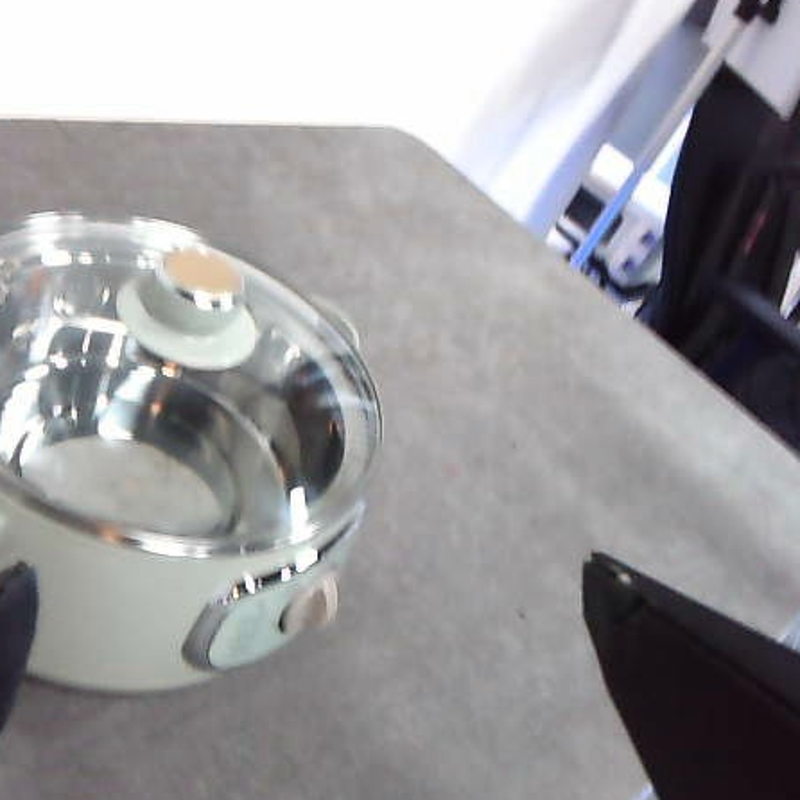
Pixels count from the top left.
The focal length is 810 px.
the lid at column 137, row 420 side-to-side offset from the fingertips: 11.5 centimeters left
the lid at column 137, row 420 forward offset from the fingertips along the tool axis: 39.0 centimeters
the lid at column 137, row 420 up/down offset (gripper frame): 11.7 centimeters down
